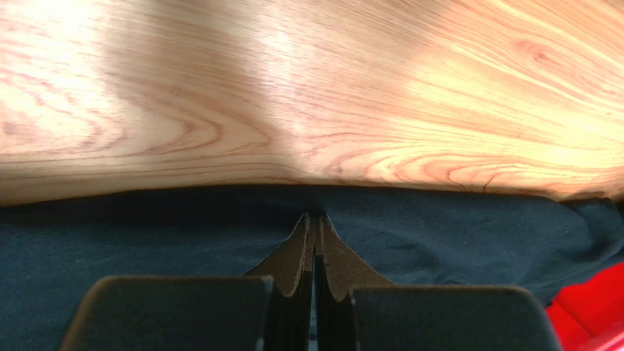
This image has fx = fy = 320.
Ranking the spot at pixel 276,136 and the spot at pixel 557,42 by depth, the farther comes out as the spot at pixel 557,42.
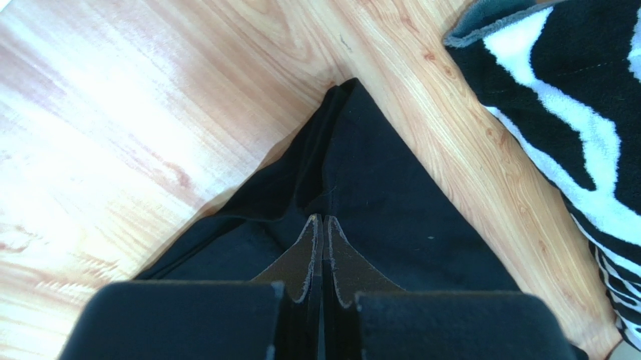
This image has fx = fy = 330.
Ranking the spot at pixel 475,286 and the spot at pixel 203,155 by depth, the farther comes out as the spot at pixel 475,286.
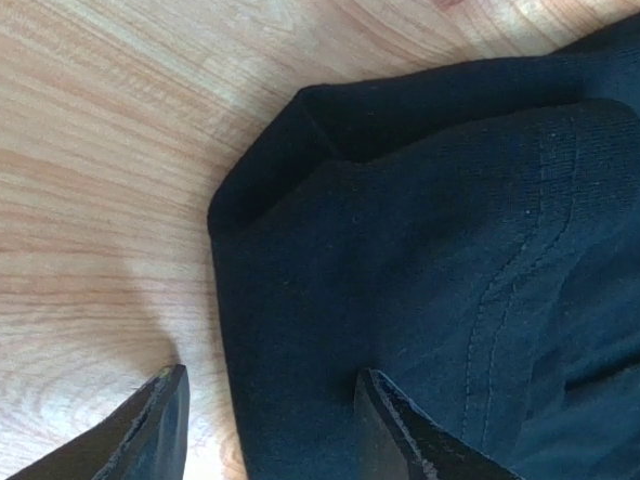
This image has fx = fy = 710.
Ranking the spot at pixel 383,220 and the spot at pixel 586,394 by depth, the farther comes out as the spot at pixel 586,394.
